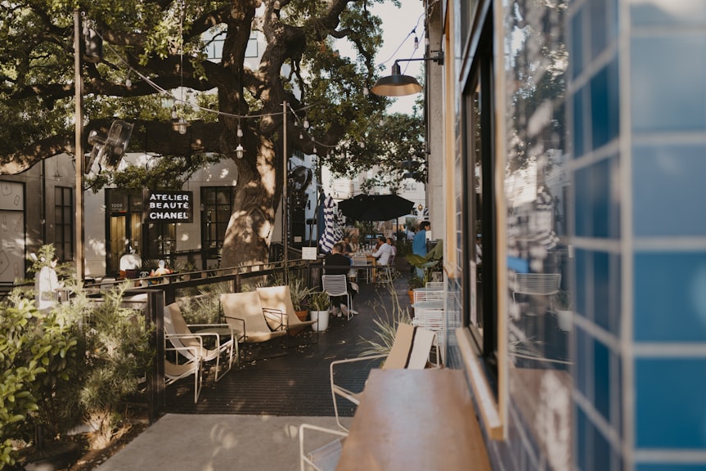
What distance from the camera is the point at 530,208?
5.49 ft

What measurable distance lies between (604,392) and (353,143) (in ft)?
52.7

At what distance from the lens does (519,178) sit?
1.80m

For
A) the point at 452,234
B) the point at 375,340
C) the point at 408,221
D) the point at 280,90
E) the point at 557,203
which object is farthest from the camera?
the point at 408,221

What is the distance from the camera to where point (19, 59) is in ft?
43.1

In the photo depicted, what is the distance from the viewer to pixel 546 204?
154 cm

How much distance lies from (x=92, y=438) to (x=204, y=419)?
1.02m

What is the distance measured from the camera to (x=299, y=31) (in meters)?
13.8

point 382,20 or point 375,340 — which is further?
point 382,20

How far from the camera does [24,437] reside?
502 cm

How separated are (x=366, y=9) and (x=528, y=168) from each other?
45.7ft

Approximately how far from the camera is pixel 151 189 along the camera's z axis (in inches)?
817

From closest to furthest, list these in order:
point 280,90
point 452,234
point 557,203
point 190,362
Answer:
point 557,203
point 452,234
point 190,362
point 280,90

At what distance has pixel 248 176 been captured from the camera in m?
14.4

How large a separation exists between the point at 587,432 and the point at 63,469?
16.7 ft

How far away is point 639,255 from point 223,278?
8802mm

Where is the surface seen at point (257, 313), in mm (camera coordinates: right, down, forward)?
(-1428, 1168, 8782)

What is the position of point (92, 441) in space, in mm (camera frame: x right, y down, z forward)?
(-2403, 1903, 5486)

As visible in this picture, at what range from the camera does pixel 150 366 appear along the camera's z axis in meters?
6.09

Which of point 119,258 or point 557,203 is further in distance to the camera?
point 119,258

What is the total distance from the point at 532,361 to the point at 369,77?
14.1 meters

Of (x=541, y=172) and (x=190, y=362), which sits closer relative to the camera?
(x=541, y=172)

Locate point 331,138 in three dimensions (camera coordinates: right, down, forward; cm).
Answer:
(-54, -248, 1491)
